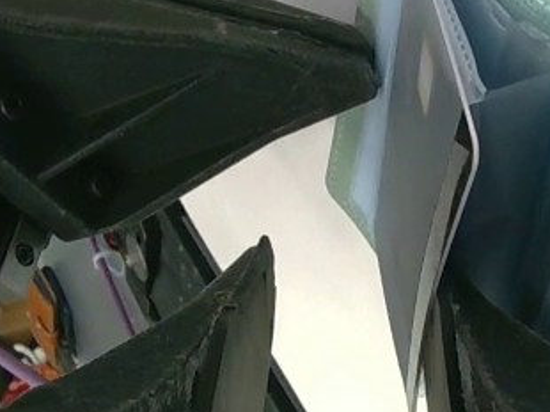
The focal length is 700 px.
The range from the camera to the spot at pixel (x=513, y=45) is 12 cm.
The range from the camera to the spot at pixel (x=414, y=31) is 14 cm.
The range from the camera to the spot at pixel (x=423, y=71) is 13 cm.
The range from the camera to the spot at pixel (x=6, y=254) is 17 cm.
The range from the camera to the spot at pixel (x=355, y=70) is 16 cm.
